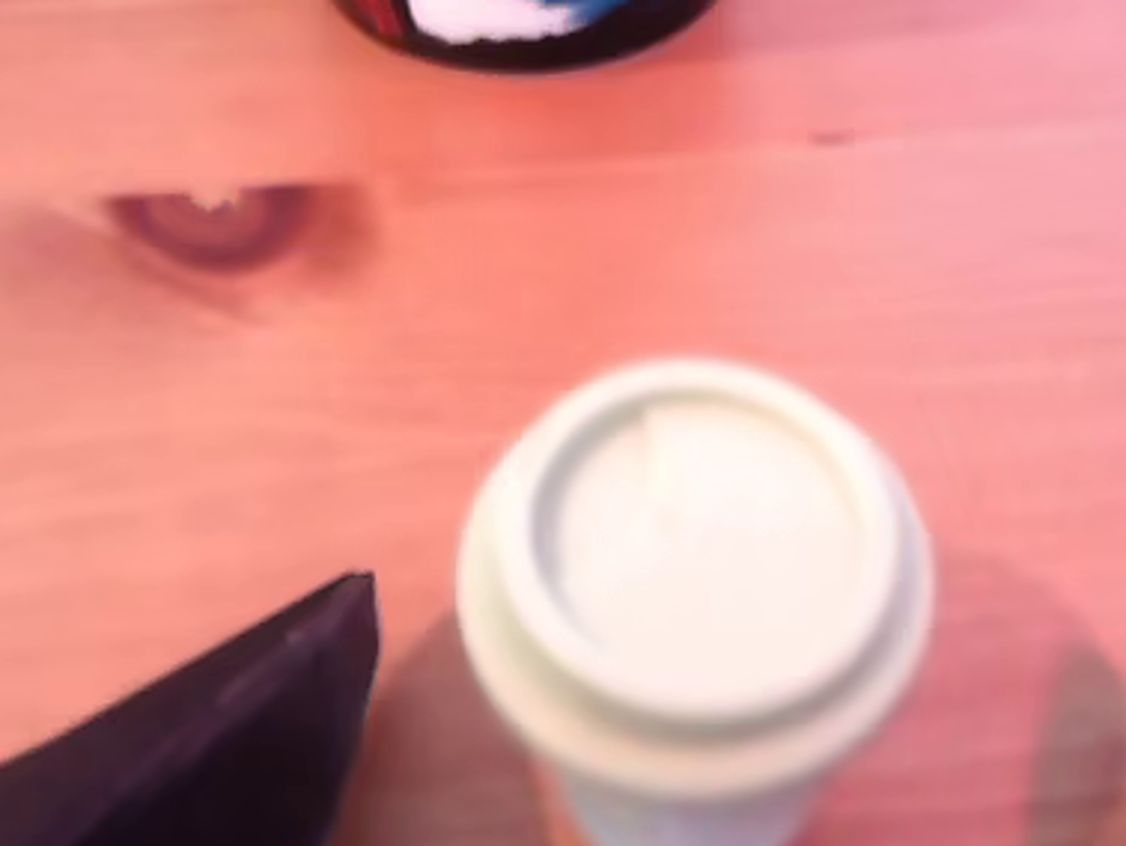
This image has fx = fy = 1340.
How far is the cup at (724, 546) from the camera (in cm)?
10.2
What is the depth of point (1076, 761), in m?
0.135
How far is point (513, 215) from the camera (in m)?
0.185
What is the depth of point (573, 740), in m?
0.094
